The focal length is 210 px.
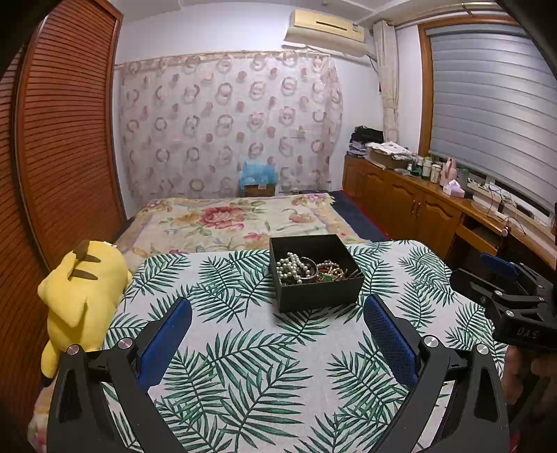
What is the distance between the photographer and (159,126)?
5.365ft

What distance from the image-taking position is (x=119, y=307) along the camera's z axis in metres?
0.277

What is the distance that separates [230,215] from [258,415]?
1.158m

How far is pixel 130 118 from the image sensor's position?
1.492 meters

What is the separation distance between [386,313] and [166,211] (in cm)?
136.9

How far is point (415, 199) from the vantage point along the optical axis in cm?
134.0

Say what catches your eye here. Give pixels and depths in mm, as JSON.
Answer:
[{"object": "black box", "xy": [319, 296], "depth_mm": 295}, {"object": "jewelry", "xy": [309, 268], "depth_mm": 369}]

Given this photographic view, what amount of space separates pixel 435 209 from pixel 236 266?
1.395 meters

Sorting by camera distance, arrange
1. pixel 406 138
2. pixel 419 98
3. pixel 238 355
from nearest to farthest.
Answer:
pixel 238 355
pixel 419 98
pixel 406 138

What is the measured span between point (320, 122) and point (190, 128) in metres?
1.302

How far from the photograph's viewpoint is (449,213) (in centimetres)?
104.4

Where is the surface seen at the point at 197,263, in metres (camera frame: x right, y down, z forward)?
(-0.159, 0.052, 0.398)

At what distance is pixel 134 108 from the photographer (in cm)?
145.6

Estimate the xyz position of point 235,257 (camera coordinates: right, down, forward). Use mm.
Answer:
(-85, 40, 419)

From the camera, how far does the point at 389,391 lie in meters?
0.184

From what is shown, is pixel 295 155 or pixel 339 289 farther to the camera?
pixel 295 155

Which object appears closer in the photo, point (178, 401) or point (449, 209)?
point (178, 401)

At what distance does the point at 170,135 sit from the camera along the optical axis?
171.3 centimetres
